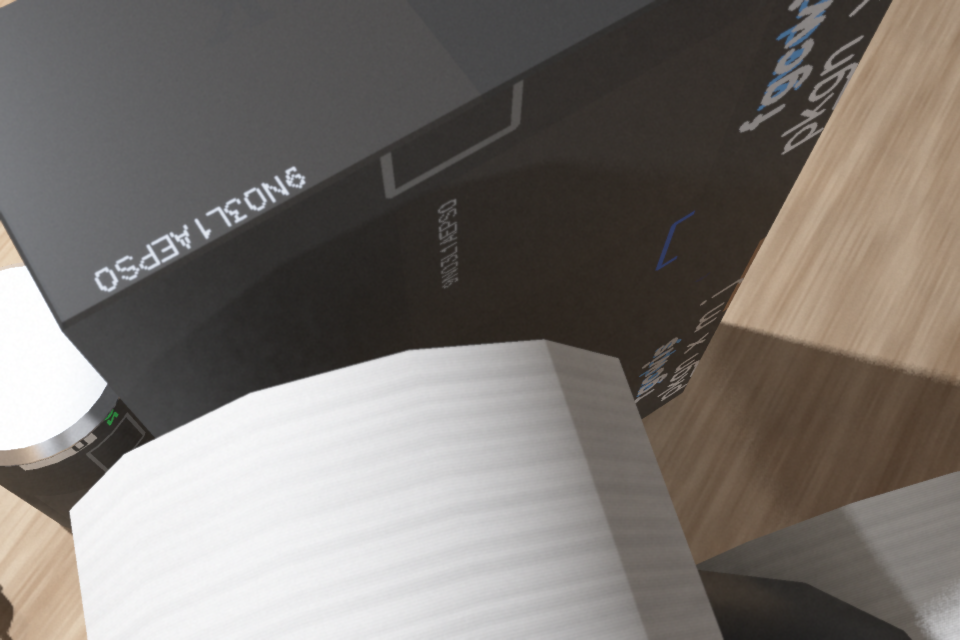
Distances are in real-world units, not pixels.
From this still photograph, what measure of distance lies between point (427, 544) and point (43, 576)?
345 millimetres

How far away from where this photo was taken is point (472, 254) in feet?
0.70

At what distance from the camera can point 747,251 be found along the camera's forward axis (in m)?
0.34

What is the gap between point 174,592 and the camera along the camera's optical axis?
0.490 ft

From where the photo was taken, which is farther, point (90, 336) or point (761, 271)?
point (761, 271)

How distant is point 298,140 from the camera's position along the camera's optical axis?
164mm

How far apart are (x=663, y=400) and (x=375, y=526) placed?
1.067 feet

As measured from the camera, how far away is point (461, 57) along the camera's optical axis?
17.1 cm

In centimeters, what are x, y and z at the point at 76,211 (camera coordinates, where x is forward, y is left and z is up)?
(15.9, 6.0, 1.6)

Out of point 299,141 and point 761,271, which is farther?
point 761,271

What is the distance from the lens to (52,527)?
0.44 m

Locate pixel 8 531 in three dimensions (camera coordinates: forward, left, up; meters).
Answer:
(0.441, 0.195, -0.088)

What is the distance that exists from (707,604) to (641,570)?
0.060 ft

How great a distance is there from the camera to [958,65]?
1.776 ft

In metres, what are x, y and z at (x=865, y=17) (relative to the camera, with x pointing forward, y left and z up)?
(0.235, -0.085, 0.067)

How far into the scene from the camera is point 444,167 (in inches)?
7.03

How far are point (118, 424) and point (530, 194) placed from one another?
8.34 inches

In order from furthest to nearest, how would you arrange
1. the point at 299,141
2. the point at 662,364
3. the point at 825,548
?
the point at 662,364 > the point at 825,548 > the point at 299,141

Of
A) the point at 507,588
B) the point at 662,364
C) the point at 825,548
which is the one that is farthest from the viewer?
the point at 662,364

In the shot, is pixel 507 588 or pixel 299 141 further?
pixel 299 141

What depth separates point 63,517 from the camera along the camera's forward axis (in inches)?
16.15

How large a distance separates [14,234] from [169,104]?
31 millimetres

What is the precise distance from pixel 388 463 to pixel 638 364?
0.779 feet
